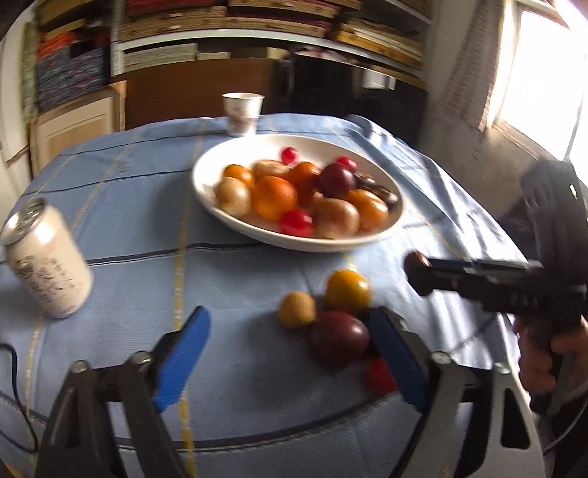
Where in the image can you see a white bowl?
(207, 186)

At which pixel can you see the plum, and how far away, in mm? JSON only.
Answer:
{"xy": [340, 337], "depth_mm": 132}

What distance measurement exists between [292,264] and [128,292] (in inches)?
5.81

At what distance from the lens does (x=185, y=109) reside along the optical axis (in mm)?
992

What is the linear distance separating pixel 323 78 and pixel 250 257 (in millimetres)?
1200

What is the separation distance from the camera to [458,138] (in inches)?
46.25

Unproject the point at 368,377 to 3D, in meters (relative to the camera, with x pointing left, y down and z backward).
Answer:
(-0.051, 0.093, -0.135)

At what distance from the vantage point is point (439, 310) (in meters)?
0.20

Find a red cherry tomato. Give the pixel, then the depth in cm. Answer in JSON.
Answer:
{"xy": [377, 374], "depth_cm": 13.0}

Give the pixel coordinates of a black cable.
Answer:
[14,381]

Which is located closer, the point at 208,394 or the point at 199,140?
the point at 208,394

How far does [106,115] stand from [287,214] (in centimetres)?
123.4

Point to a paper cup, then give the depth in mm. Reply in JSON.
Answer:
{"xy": [242, 112], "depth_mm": 393}

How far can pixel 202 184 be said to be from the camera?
23.6cm

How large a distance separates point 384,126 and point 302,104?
0.55m

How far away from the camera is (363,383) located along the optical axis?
0.14 meters

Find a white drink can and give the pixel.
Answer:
(48, 263)

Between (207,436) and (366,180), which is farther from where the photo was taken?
(366,180)

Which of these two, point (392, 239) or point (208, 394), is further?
point (392, 239)

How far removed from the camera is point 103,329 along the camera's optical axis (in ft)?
0.43

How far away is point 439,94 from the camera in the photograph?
46.07 inches

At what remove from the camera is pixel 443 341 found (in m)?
0.17

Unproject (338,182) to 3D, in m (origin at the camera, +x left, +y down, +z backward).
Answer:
(-0.043, -0.054, -0.221)
